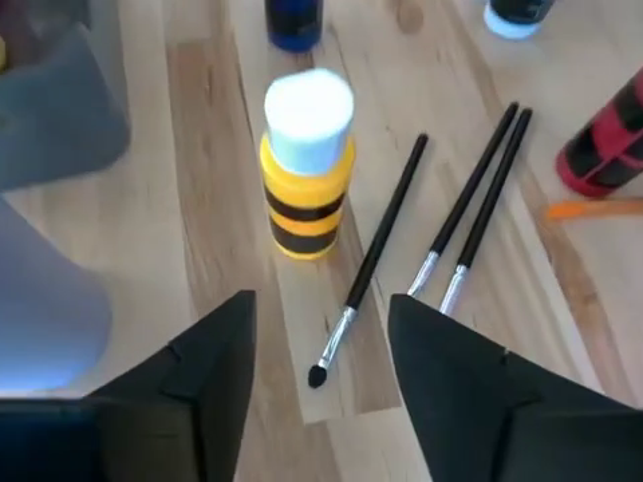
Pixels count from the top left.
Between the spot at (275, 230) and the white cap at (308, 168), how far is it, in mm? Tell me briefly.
Around 64 mm.

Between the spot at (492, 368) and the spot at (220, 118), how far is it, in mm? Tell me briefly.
Around 215 mm.

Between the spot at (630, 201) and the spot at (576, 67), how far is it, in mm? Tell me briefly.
Around 90 mm.

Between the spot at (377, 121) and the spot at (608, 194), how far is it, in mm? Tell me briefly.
Around 124 mm.

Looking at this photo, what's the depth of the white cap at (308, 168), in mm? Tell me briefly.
Close to 139 mm.

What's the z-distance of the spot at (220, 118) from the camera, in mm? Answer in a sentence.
The camera is 245 mm from the spot at (220, 118).

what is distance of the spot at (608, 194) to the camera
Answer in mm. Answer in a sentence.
I'd say 230 mm.

